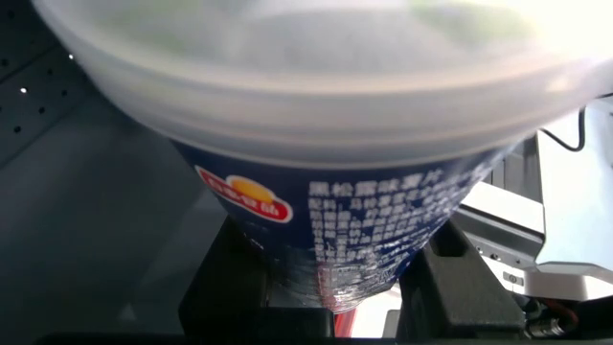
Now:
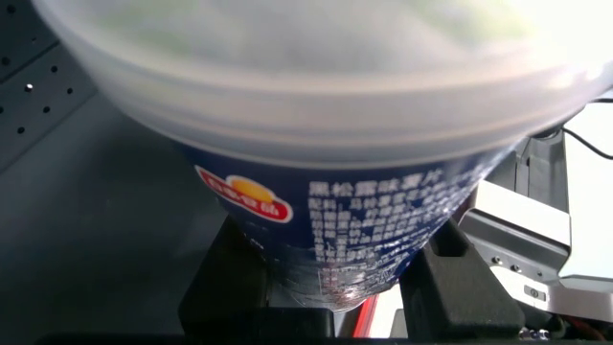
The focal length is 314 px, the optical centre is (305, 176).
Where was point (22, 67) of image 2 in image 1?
[20, 68]
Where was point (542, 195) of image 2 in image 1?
[516, 186]
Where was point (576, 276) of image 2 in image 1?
[552, 262]
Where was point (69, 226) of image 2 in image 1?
[65, 220]
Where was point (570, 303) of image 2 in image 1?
[546, 286]
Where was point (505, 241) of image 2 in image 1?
[484, 232]
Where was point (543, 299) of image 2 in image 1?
[521, 284]
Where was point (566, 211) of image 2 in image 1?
[540, 201]
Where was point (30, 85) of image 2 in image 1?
[23, 89]
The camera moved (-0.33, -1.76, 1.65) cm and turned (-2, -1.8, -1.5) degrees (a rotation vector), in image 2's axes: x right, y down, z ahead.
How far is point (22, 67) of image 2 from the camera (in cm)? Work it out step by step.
In image 1: (20, 68)
Lens distortion: small
Without the rotation = (20, 68) rotated by (2, 1.8, 1.5) degrees = (37, 52)
Parallax in x = 37 - 22 = 15 px
Pixels from centre = 37 - 305 = -268 px
Depth = (focal length · move right - pixels from centre · move ahead) / parallax = (314 · (-0.33) - (-268) · 1.65) / 15 = (-103.62 - (-442.2)) / 15 = 338.58 / 15 = 22.6 cm
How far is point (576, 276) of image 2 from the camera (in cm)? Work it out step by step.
In image 1: (552, 262)
Lens distortion: small
Without the rotation = (552, 262) rotated by (2, 1.8, 1.5) degrees = (564, 259)
Parallax in y = 259 - 276 = -17 px
Pixels from centre = 259 - 176 = 83 px
Depth = (focal length · move down - pixels from centre · move ahead) / parallax = (314 · (-1.76) - 83 · 1.65) / (-17) = (-552.64 - 136.95) / (-17) = -689.59 / (-17) = 40.6 cm
